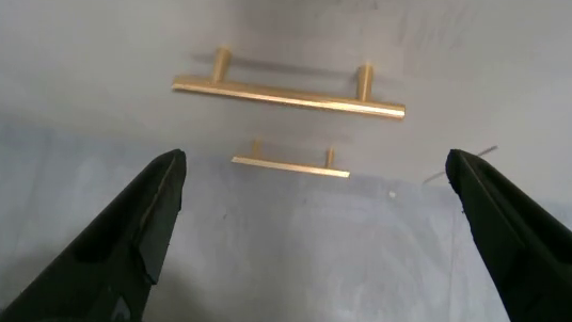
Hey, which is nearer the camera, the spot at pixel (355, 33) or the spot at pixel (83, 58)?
spot at pixel (355, 33)
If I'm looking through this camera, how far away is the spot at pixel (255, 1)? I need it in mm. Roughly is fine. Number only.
181
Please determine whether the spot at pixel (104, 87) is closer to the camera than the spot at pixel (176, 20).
No
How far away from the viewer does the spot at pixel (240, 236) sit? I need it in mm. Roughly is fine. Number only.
665
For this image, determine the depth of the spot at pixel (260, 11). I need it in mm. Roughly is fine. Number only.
188
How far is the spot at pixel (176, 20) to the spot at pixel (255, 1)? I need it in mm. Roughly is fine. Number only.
56
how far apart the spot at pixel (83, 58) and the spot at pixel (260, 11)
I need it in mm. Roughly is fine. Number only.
176
